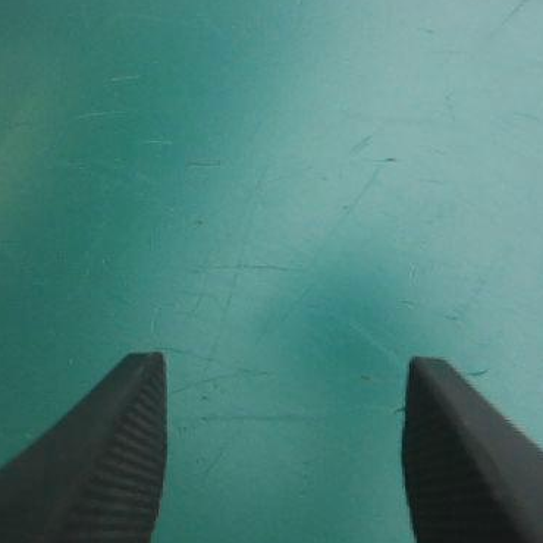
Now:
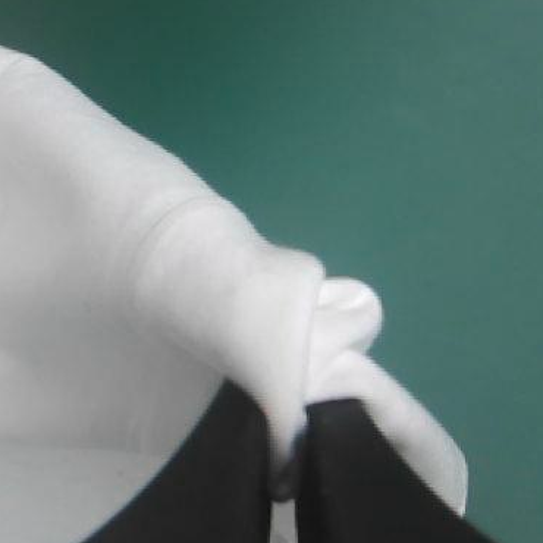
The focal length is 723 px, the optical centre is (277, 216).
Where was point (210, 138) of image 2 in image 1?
out of view
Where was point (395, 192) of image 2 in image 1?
out of view
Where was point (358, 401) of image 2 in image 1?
on the gripper
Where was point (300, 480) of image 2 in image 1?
on the gripper
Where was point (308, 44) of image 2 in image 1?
out of view
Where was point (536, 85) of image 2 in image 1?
out of view
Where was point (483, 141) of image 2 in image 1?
out of view
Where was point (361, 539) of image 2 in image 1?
on the gripper
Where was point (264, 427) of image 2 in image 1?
on the gripper
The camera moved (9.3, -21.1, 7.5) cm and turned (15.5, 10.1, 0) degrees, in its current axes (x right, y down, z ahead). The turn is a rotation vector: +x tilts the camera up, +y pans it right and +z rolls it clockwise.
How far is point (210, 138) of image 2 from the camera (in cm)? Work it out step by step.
Match in image 1: out of view, so can't triangulate
Depth by eye ≈ 33.9 cm
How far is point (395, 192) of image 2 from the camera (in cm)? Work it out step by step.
Match in image 1: out of view, so can't triangulate
Depth by eye ≈ 33.4 cm
